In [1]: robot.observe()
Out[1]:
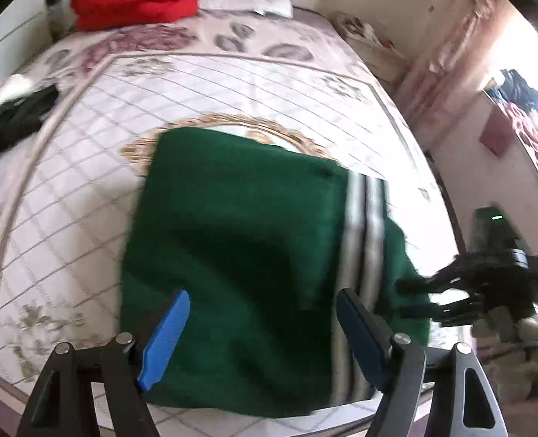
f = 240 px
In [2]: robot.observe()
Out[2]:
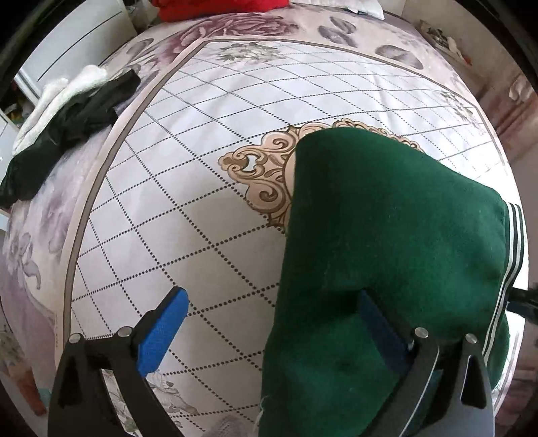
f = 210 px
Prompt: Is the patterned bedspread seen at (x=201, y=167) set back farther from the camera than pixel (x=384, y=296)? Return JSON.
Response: {"result": true}

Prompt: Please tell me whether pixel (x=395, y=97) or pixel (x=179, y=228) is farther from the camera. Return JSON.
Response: {"result": "pixel (x=395, y=97)"}

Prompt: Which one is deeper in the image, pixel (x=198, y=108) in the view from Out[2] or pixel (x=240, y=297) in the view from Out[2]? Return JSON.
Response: {"result": "pixel (x=198, y=108) in the view from Out[2]"}

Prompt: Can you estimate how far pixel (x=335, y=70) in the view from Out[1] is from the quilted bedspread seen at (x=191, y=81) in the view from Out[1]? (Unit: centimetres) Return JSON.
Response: {"result_cm": 44.7}

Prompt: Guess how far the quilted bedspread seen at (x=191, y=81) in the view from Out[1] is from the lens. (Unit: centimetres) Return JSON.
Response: {"result_cm": 44.6}

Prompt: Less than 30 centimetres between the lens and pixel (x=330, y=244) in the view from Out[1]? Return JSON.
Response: {"result": true}

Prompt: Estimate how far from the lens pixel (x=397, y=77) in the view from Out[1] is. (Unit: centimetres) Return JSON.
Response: {"result_cm": 122.9}

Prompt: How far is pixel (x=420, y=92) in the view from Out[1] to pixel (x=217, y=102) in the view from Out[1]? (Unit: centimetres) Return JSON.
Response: {"result_cm": 144.0}

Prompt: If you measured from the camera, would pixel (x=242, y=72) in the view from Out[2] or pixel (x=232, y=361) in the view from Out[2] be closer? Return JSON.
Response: {"result": "pixel (x=232, y=361) in the view from Out[2]"}

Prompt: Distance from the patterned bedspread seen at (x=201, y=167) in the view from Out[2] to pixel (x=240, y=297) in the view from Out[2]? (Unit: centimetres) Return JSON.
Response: {"result_cm": 15.5}

